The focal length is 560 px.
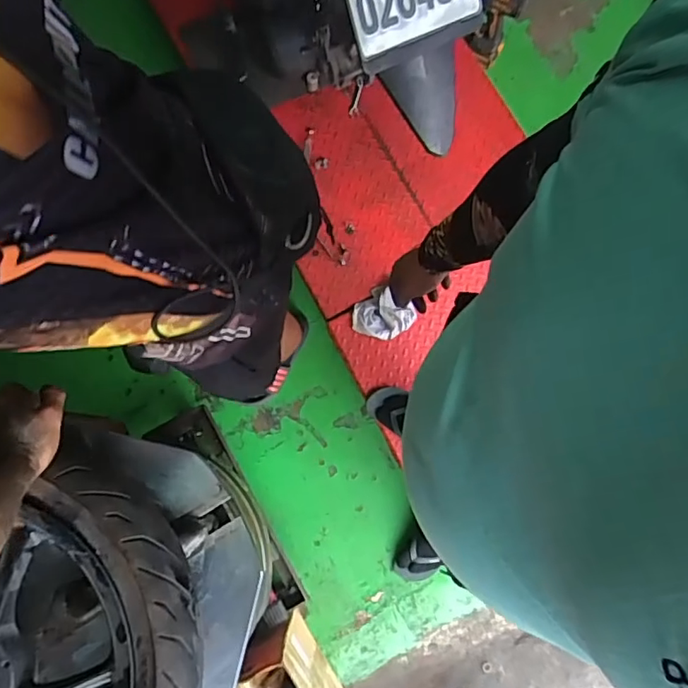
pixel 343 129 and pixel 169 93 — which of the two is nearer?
pixel 169 93

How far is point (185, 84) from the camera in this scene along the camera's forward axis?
0.625 meters

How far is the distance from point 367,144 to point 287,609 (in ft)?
3.862

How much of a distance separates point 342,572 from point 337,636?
0.518ft

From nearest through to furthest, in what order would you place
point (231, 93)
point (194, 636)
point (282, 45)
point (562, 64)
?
point (194, 636)
point (231, 93)
point (282, 45)
point (562, 64)

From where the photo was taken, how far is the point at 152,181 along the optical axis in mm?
423

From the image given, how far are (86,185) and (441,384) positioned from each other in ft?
0.905

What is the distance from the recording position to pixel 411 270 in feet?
2.571

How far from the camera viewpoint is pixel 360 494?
1.461m

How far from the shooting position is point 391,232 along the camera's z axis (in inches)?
57.17

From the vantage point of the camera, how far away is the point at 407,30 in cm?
93.8

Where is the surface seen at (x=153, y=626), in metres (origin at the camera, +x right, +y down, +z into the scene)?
(-0.191, 0.283, 0.559)

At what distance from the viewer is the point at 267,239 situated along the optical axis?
23.18 inches

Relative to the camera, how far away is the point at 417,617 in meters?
1.442

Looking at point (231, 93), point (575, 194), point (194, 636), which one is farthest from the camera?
point (231, 93)

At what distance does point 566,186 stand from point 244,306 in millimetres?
411

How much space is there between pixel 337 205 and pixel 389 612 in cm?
106.3

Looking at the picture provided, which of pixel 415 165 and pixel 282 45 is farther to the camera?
pixel 415 165

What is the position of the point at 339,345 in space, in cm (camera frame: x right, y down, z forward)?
(-1.2, 0.3, 141.8)

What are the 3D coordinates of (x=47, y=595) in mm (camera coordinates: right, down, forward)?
(-373, 316, 701)

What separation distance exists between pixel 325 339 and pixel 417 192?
0.464 m

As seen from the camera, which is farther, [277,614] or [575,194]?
[277,614]

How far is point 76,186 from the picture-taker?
360 millimetres
